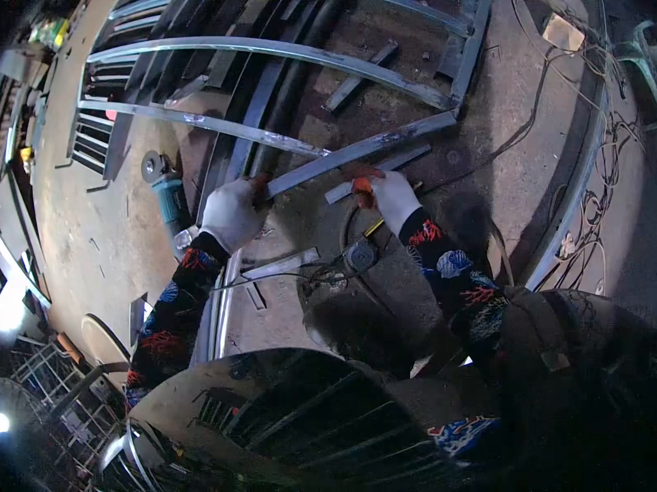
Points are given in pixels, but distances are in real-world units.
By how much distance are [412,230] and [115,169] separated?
89.8cm

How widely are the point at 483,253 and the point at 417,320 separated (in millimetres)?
231

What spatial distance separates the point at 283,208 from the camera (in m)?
0.542

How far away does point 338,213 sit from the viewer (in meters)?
0.534

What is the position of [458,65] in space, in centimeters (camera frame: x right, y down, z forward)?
(25.0, -35.6, 34.9)

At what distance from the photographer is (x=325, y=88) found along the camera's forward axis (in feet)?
1.496

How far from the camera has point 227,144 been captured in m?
0.515

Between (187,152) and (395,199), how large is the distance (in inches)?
20.24

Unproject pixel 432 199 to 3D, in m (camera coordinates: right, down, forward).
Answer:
(0.210, -0.095, 0.476)

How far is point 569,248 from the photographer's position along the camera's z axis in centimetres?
45.4

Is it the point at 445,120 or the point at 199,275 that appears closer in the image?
the point at 199,275

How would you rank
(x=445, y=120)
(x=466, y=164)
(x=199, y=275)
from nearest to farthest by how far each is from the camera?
(x=199, y=275)
(x=445, y=120)
(x=466, y=164)

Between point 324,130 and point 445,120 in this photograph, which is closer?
point 445,120

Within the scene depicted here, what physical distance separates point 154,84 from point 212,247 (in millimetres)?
514

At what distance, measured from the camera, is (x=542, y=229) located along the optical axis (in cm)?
46.3

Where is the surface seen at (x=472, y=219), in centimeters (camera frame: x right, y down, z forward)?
(27.7, -5.2, 42.9)

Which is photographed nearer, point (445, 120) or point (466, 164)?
point (445, 120)

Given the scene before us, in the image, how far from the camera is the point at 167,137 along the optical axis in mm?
537

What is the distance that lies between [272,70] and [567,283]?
0.944 m

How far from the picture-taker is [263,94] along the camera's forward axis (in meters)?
0.460

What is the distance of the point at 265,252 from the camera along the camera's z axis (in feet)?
1.867

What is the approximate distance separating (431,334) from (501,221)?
0.321 metres

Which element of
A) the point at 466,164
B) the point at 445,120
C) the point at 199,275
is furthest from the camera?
the point at 466,164
